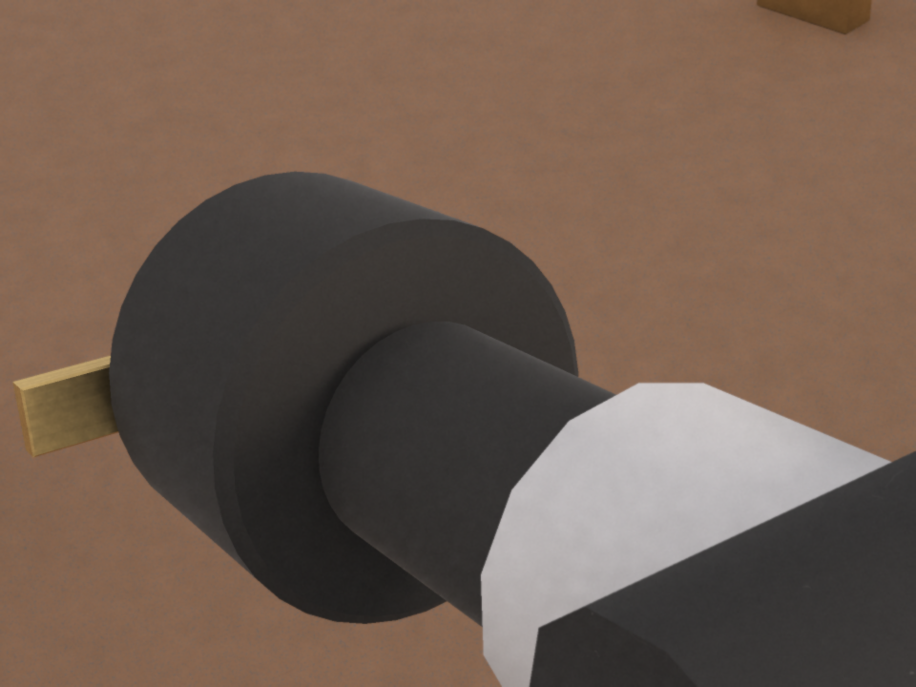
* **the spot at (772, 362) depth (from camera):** 2.20 metres
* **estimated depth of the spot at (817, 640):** 0.16 metres
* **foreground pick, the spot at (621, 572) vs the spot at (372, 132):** the spot at (621, 572)
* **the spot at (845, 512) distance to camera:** 0.18 metres
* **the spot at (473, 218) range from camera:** 2.56 metres
